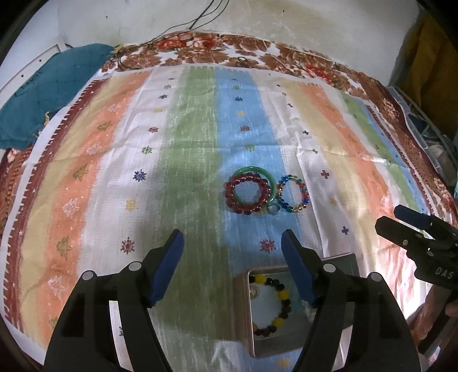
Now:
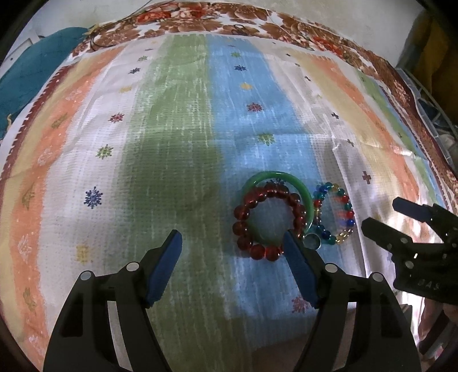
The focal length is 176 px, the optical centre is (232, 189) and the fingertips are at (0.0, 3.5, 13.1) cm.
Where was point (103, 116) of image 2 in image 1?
[143, 127]
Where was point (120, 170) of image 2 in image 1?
[159, 161]
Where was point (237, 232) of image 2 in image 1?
[227, 196]
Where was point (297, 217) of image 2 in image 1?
[264, 192]
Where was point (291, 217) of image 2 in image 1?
[261, 192]
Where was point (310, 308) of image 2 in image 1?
[274, 250]
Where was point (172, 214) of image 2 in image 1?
[191, 187]
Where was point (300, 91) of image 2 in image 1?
[281, 115]
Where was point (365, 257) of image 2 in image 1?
[320, 226]
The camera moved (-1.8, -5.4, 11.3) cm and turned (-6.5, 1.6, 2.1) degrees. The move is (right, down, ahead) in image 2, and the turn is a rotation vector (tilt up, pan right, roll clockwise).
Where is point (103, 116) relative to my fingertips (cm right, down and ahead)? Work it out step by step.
In image 1: (143, 127)
Lens distortion: too large to triangulate
Depth ~ 17.9 cm
Right of the camera ~ -17.7 cm
Down from the camera ~ -10.0 cm
Offset = (right, down, depth) - fingertips = (-17.7, -10.0, 17.9) - (0.0, 3.5, 13.1) = (-17.7, -13.5, 4.8) cm
Is that point where the fingertips would close? no
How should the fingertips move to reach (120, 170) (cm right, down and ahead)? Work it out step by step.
In image 1: (159, 161)
Lens distortion: too large to triangulate
Depth ~ 15.4 cm
Right of the camera ~ -11.4 cm
Down from the camera ~ -1.9 cm
Offset = (right, down, depth) - fingertips = (-11.4, -1.9, 15.4) - (0.0, 3.5, 13.1) = (-11.4, -5.4, 2.3) cm
Is that point where the fingertips would close? no
